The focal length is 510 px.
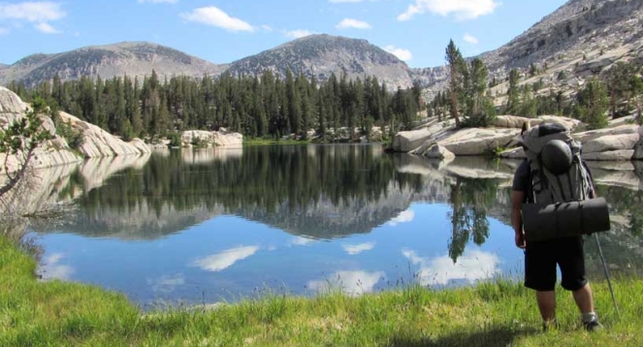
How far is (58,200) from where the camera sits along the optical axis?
34.2 meters

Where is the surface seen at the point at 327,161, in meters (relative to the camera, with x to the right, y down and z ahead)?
(0.85, -1.69, 71.39)

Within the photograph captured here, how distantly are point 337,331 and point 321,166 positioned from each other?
55540 millimetres

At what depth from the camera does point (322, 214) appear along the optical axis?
1122 inches

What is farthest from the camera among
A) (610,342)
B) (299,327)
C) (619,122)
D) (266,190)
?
(619,122)

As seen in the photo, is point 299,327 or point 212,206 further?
point 212,206

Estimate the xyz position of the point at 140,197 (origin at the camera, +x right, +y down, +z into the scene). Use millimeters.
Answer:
(-12763, 1679, 36367)

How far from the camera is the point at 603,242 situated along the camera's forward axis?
57.9ft

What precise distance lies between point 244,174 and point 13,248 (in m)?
36.3

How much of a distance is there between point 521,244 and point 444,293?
9.62 feet

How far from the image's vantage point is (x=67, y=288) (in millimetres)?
12116

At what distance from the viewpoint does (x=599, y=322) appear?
687 centimetres

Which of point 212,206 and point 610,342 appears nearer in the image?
point 610,342

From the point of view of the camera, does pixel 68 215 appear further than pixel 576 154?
Yes

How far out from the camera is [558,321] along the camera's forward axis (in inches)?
270

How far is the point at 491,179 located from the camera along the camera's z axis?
4139 centimetres

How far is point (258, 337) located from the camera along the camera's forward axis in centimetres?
747

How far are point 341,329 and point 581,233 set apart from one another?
3.61 metres

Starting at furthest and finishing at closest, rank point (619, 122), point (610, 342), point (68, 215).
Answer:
point (619, 122) → point (68, 215) → point (610, 342)

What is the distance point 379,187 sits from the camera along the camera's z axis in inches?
1580

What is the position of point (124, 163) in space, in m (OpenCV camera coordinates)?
(-28.82, -1.49, 75.73)

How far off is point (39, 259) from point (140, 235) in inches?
231

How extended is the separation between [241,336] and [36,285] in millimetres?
6964
